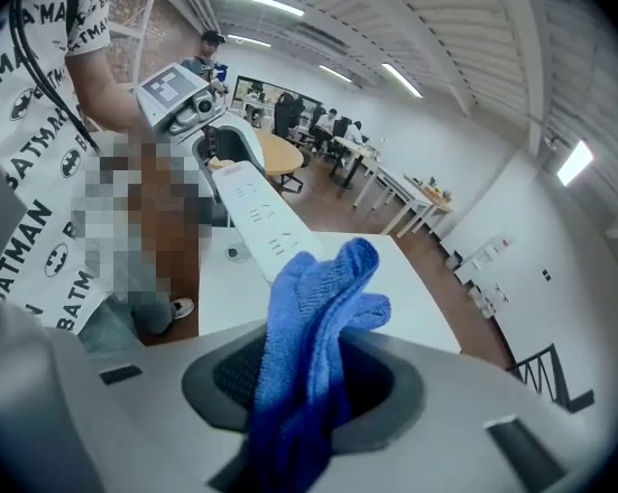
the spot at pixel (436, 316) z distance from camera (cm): 55
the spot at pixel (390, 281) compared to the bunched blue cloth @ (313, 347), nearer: bunched blue cloth @ (313, 347)
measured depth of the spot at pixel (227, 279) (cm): 36
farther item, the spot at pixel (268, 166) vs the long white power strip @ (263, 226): spot at pixel (268, 166)
